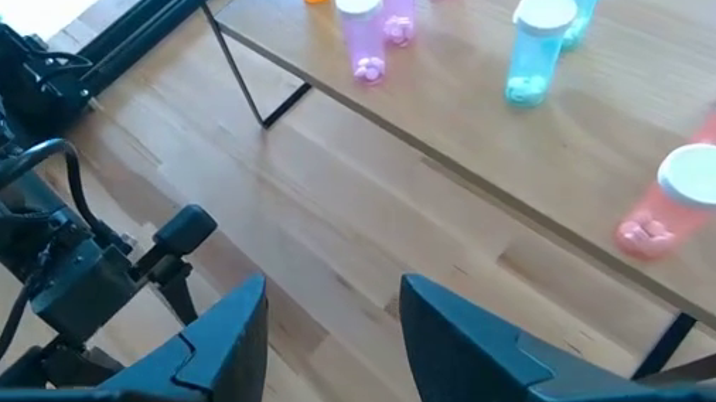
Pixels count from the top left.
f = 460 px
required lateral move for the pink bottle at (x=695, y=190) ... Right
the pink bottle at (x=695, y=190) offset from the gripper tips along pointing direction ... 66 mm
